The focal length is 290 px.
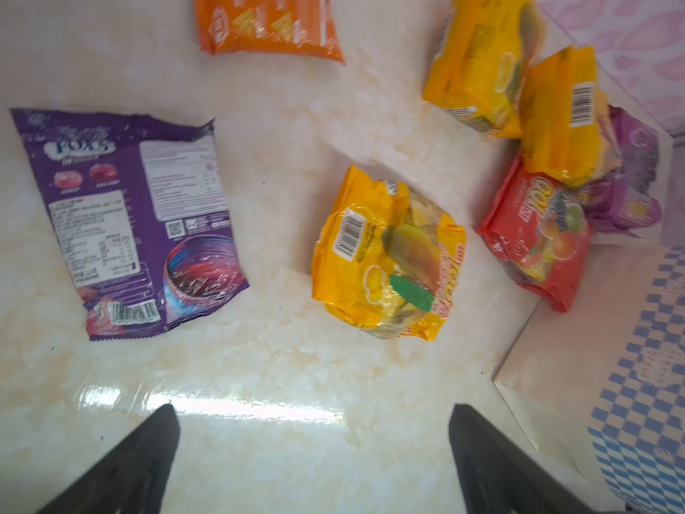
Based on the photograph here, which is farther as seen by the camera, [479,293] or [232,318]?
[479,293]

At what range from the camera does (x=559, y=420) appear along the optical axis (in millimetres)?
366

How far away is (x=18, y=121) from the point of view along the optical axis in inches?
6.87

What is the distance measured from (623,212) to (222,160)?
540 mm

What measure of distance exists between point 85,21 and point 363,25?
0.871ft

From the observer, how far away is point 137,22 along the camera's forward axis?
0.225 metres

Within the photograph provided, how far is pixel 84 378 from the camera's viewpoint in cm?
20.8

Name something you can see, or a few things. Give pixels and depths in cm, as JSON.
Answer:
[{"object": "yellow packet", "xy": [388, 254], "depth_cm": 28.8}, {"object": "purple packet", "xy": [135, 223], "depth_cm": 20.4}]

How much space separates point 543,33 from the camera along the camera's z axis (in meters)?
0.350

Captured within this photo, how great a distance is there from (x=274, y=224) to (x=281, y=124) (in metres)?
0.095

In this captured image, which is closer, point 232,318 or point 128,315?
point 128,315

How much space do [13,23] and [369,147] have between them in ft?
1.023

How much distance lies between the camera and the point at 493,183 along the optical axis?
42.3cm

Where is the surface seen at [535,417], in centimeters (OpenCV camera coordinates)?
(25.0, 19.7, 40.7)

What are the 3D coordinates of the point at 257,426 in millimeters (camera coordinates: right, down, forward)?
(-85, 154, 272)

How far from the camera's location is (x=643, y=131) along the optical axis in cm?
45.5

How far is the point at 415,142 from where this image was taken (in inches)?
14.18

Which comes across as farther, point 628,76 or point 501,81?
point 628,76
